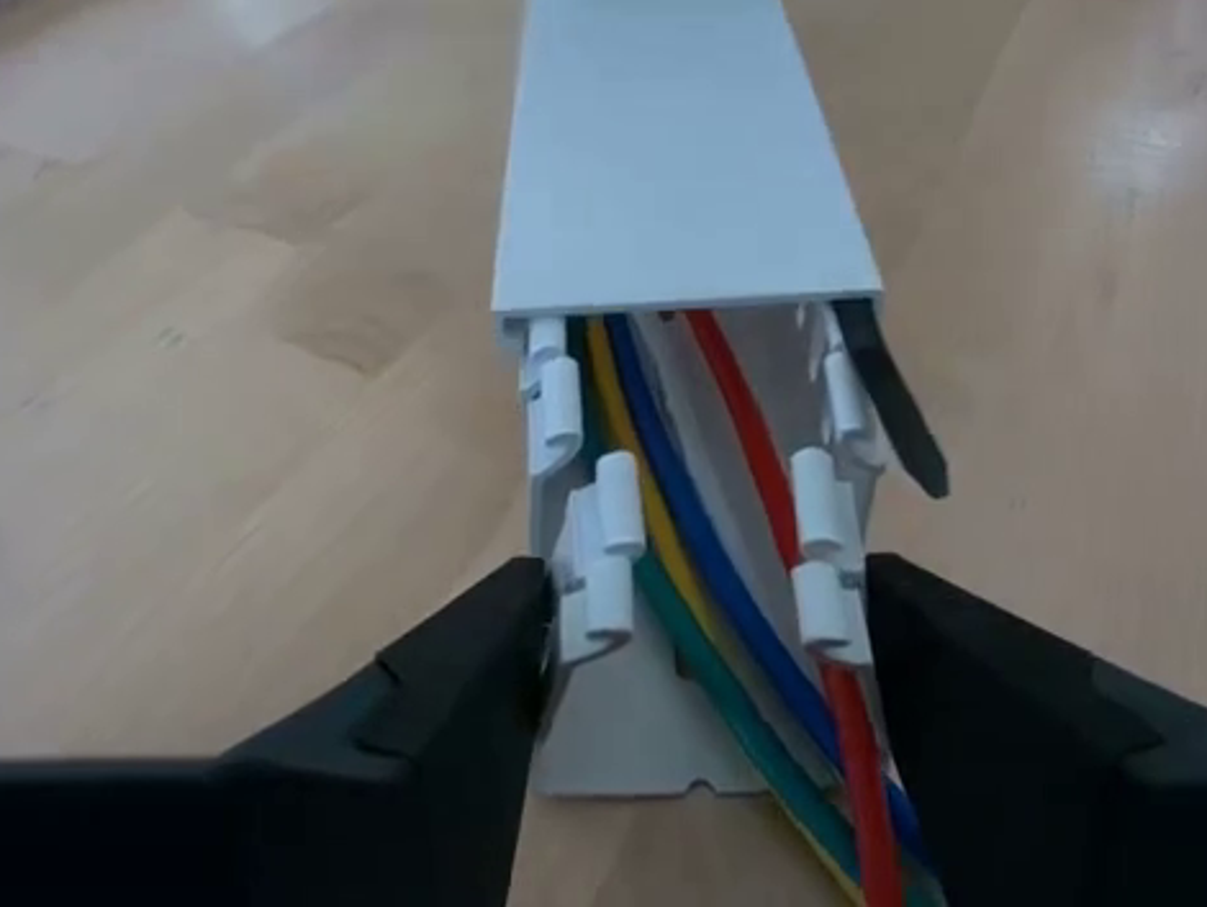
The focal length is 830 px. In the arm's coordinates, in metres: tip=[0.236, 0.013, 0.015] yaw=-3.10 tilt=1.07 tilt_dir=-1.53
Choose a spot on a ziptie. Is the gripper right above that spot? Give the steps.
Ziptie: pixel (900, 412)
Going straight down, the gripper lands at: (717, 596)
Gap right in the image ≈ 0.019 m
Gap up in the image ≈ 0.008 m
Image right, in the arm's axes = (cos(yaw), sin(yaw)) = (cos(-3.10), sin(-3.10)) = (-0.999, -0.042)
Image up, in the arm's axes = (-sin(yaw), cos(yaw)) = (0.042, -0.999)
Move = gap right × image right + gap up × image up = 0.019 × (-0.999, -0.042) + 0.008 × (0.042, -0.999) = (-0.019, -0.009) m
Target = tip + move = (0.236, 0.013) + (-0.019, -0.009) = (0.217, 0.004) m
Distance to move = √((-0.019)² + (-0.009)²) = 0.021 m
Lined up (within 0.02 m)? 0.021 ≥ 0.02, so no
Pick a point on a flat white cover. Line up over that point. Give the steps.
Flat white cover: pixel (674, 150)
Going straight down, the gripper lands at: (717, 596)
Gap right in the image ≈ -0.006 m
Gap up in the image ≈ 0.051 m
Image right, in the arm's axes = (cos(yaw), sin(yaw)) = (cos(-3.10), sin(-3.10)) = (-0.999, -0.042)
Image up, in the arm's axes = (-sin(yaw), cos(yaw)) = (0.042, -0.999)
Move = gap right × image right + gap up × image up = -0.006 × (-0.999, -0.042) + 0.051 × (0.042, -0.999) = (0.008, -0.051) m
Target = tip + move = (0.236, 0.013) + (0.008, -0.051) = (0.244, -0.038) m
Distance to move = √(0.008² + (-0.051)²) = 0.052 m
Lined up to begin with (within 0.02 m)? 0.052 ≥ 0.02, so no
